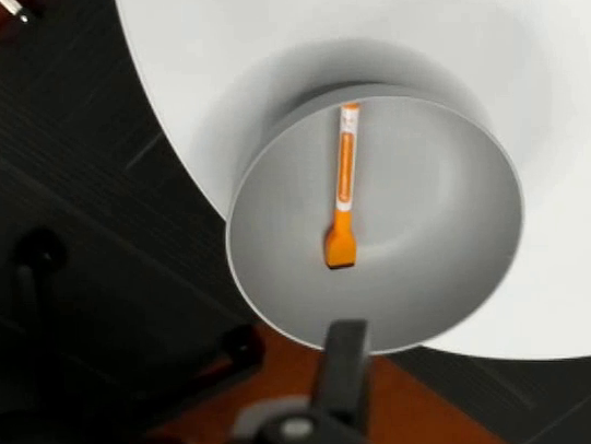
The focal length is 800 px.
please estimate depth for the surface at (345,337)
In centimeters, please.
14.6 centimeters
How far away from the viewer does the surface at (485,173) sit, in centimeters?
47.8 centimeters
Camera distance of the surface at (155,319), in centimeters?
147.1 centimeters
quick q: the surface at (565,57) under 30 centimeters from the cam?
no
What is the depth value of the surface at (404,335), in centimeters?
50.6 centimeters
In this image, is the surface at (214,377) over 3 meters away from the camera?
no
